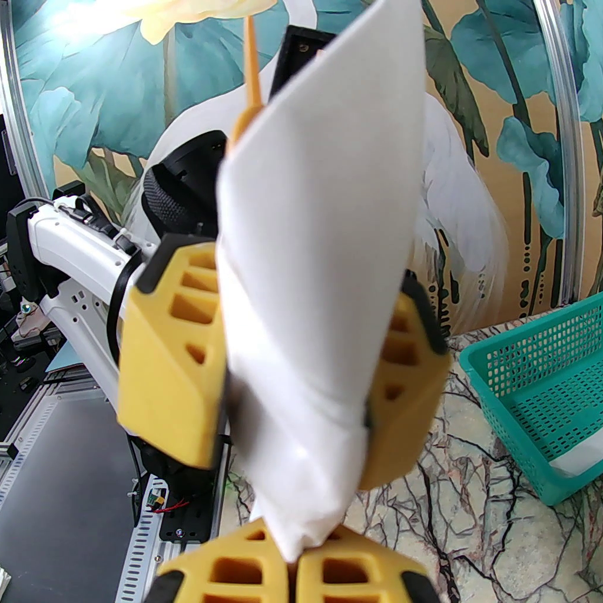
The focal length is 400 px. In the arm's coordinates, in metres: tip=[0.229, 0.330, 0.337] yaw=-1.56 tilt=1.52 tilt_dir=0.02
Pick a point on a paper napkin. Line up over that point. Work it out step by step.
Paper napkin: pixel (321, 235)
Spot straight below the gripper: (304, 501)
Gap right in the picture ≈ 0.015 m
Gap up in the picture ≈ -0.003 m
Picture right, in the arm's axes = (cos(yaw), sin(yaw)) = (cos(-1.56), sin(-1.56)) = (0.011, -1.000)
Picture up, in the arm's axes = (-sin(yaw), cos(yaw)) = (1.000, 0.011)
Move = gap right × picture right + gap up × picture up = 0.015 × (0.011, -1.000) + (-0.003) × (1.000, 0.011) = (-0.003, -0.015) m
Target = tip + move = (0.229, 0.330) + (-0.003, -0.015) = (0.226, 0.315) m
Length of the move = √((-0.003)² + (-0.015)²) = 0.015 m
Lined up before moving (within 0.02 m)? 0.015 < 0.02, so yes
